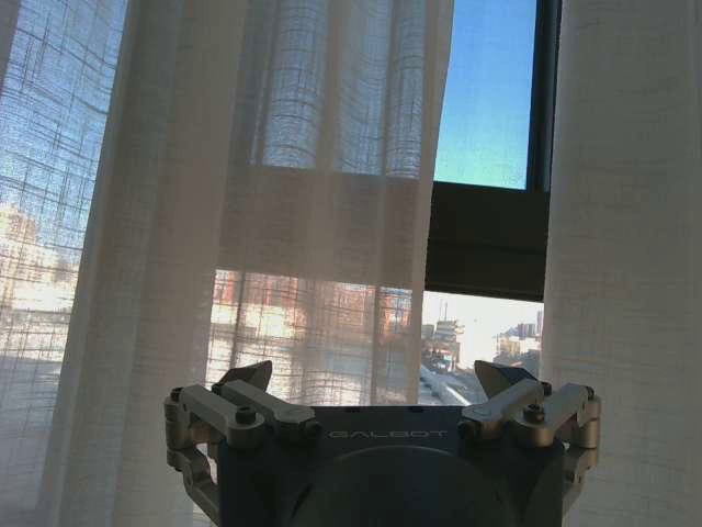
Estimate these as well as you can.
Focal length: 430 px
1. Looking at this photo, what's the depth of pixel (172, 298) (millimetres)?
Maybe 500 mm.
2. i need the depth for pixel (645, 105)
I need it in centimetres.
Approximately 47 cm.
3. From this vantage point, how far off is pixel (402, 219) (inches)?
20 in from the camera.
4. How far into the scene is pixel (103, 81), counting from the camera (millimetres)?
That's 527 mm.
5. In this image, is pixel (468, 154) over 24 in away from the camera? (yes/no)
Yes.
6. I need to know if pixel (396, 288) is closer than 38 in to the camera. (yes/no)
Yes.
